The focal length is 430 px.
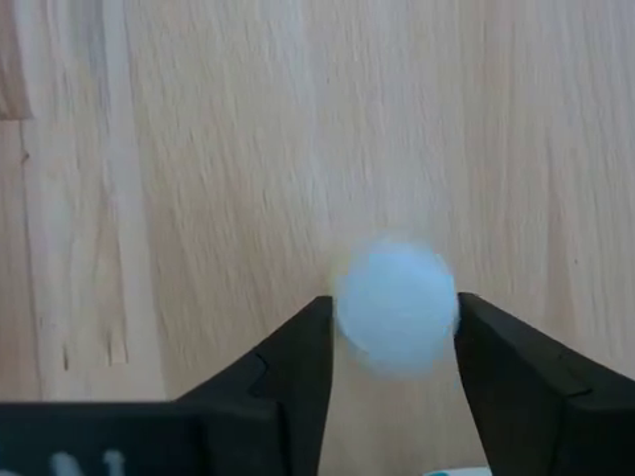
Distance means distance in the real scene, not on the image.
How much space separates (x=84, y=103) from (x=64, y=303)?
131mm

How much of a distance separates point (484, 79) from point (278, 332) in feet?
0.429

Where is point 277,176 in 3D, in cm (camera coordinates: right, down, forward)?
(-1.4, -2.1, 15.3)

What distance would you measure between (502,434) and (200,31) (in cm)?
15.3

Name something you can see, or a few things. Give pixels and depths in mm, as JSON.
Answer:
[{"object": "white bottle", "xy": [397, 307], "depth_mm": 87}]

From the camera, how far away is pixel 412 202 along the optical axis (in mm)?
155

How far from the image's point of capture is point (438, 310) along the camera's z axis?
8.8 centimetres

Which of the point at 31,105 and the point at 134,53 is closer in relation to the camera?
the point at 134,53

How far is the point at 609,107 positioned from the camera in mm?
162

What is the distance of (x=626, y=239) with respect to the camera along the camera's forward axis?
0.521ft

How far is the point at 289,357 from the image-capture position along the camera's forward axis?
0.237 ft

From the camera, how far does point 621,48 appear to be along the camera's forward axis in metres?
0.163

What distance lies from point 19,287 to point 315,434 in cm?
27.8

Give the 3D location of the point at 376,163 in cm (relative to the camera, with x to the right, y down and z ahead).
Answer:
(2.2, -2.7, 15.5)

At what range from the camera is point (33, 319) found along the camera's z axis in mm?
286

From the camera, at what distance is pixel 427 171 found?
0.513 ft

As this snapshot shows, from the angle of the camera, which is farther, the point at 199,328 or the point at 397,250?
the point at 199,328
